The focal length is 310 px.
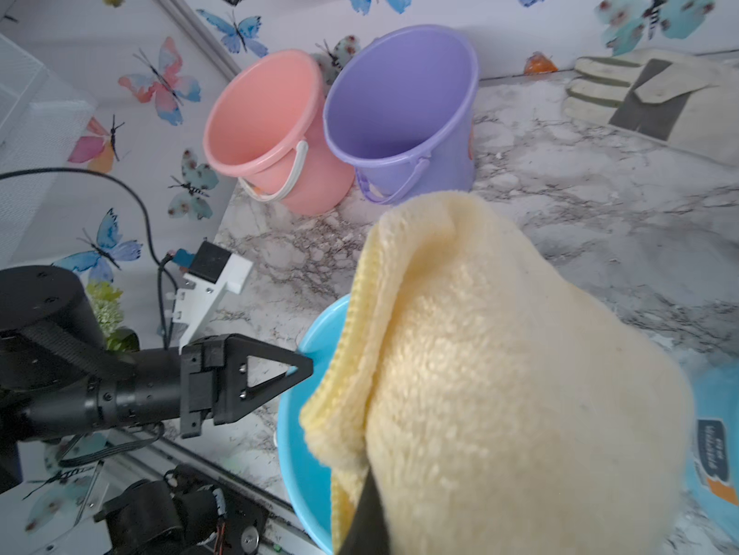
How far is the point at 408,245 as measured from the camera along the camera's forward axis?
7.9 centimetres

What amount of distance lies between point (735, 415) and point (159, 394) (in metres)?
0.402

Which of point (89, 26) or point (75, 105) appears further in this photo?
point (89, 26)

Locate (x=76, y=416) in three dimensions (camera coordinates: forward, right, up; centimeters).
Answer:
(24.1, -20.5, -9.1)

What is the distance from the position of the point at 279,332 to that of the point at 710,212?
64.0 cm

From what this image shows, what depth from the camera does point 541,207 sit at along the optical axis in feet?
1.424

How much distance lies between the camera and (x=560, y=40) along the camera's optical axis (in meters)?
0.470

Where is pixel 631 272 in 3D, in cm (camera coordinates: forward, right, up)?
(36.1, 33.1, 0.6)

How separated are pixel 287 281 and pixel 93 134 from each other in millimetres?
408

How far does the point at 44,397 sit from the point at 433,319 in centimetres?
28.9

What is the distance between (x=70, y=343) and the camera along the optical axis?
8.68 inches

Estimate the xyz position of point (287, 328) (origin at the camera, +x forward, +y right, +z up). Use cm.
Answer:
(55.9, -13.9, -8.2)

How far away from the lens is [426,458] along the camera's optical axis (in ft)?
0.212

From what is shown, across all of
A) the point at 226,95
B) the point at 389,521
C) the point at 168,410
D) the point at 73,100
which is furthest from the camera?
the point at 226,95

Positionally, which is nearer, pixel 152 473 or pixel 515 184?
pixel 515 184

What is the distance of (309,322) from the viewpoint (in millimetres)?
543

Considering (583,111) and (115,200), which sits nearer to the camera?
(583,111)

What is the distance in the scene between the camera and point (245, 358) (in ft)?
0.939

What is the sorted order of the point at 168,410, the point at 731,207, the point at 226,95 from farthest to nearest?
the point at 226,95
the point at 731,207
the point at 168,410

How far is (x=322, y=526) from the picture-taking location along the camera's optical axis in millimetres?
253

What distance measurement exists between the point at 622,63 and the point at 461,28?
0.256 m

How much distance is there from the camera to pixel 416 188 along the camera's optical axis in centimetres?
39.5

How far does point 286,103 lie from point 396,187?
0.977 ft
